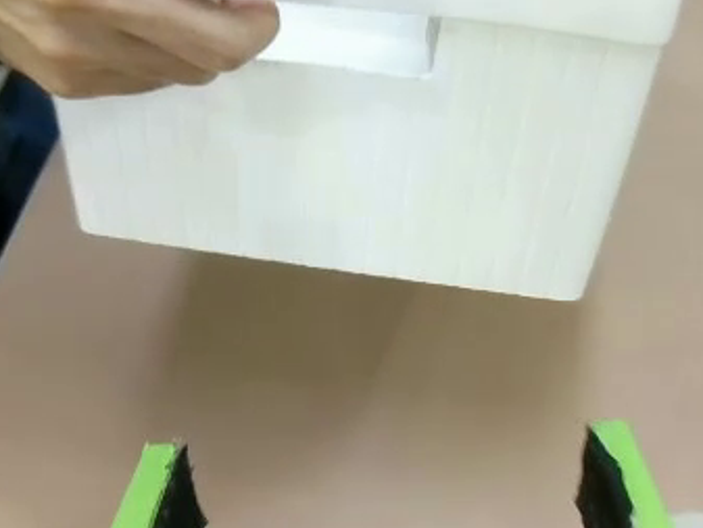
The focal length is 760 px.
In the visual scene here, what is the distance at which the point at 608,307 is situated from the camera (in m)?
0.50

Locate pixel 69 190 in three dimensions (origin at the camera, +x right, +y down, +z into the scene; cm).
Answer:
(-23.3, -5.9, 59.3)

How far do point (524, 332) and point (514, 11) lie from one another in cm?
27.2

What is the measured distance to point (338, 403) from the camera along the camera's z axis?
477 mm

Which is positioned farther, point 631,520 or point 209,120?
point 209,120

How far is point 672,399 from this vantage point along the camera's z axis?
0.46 metres

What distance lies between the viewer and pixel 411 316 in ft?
1.66

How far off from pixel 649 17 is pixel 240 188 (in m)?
0.19

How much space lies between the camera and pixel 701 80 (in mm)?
608

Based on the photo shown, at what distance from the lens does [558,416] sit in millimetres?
459

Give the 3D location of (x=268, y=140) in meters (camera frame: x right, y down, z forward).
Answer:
(-0.036, -0.053, 0.324)

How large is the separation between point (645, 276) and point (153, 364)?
13.70 inches

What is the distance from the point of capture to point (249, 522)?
1.433ft

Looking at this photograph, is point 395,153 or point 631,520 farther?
point 395,153

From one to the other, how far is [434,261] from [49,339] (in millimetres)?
308

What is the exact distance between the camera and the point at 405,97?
297 millimetres

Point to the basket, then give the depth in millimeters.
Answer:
(476, 113), 298 millimeters

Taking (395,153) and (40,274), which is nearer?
(395,153)
